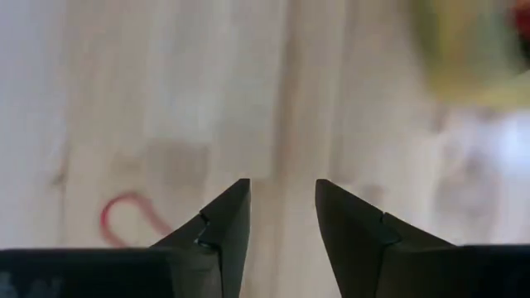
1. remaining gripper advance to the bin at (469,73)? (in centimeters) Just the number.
6.4
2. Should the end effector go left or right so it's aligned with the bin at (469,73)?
right
